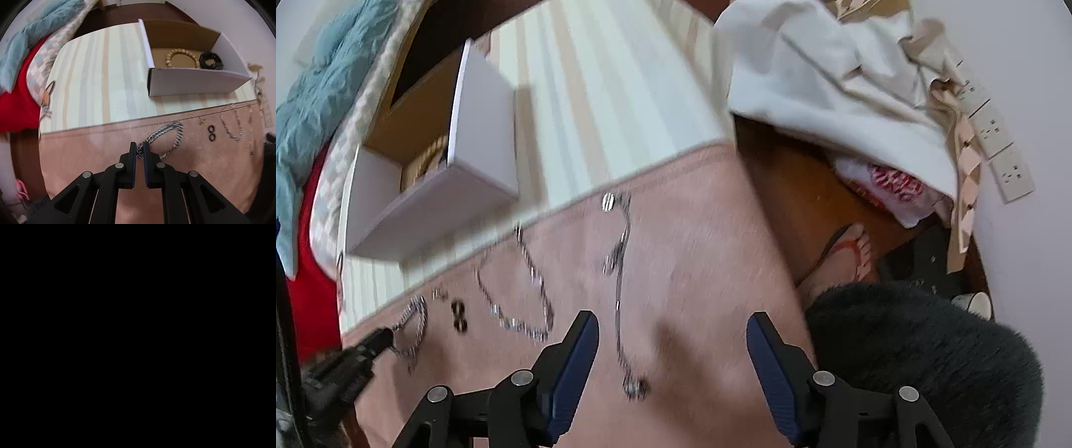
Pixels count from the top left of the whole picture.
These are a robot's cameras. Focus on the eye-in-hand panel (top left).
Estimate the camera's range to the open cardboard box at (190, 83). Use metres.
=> About 0.121 m
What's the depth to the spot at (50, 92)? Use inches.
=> About 7.0 in
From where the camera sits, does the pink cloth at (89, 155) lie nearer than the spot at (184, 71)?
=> No
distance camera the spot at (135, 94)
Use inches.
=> About 6.5 in
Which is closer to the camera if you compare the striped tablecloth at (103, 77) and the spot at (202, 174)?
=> The spot at (202, 174)
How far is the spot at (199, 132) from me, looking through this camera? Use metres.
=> About 0.145 m
